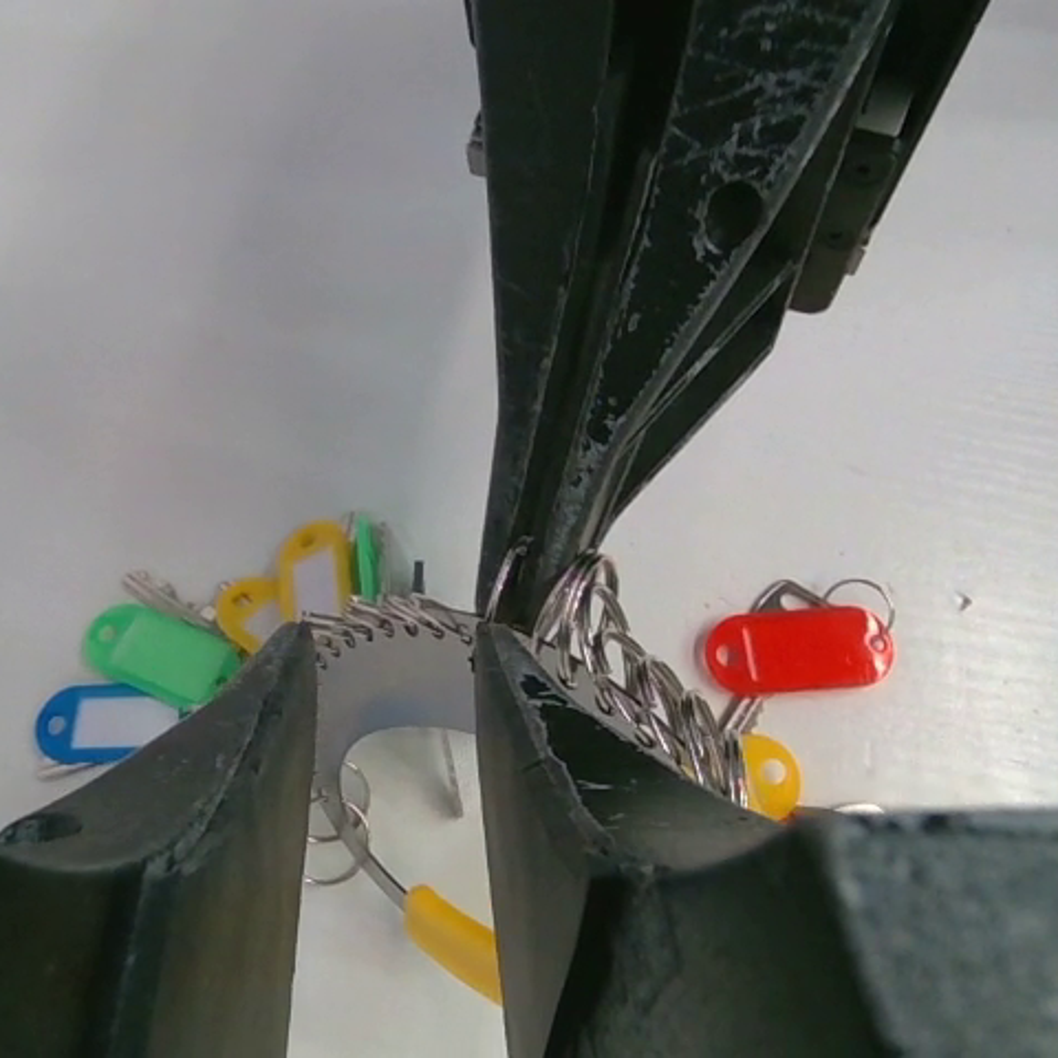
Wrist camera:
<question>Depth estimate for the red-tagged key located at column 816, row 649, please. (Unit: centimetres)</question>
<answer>About 25.0 cm.</answer>
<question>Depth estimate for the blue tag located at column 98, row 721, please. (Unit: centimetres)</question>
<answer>About 26.5 cm.</answer>
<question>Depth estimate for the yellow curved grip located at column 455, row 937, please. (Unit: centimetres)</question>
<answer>About 22.0 cm.</answer>
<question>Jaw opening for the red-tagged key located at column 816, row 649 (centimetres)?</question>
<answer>2.2 cm</answer>
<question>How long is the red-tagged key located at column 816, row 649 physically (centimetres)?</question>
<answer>It comes to about 4.9 cm.</answer>
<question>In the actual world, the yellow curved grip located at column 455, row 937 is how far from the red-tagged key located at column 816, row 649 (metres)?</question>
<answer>0.120 m</answer>
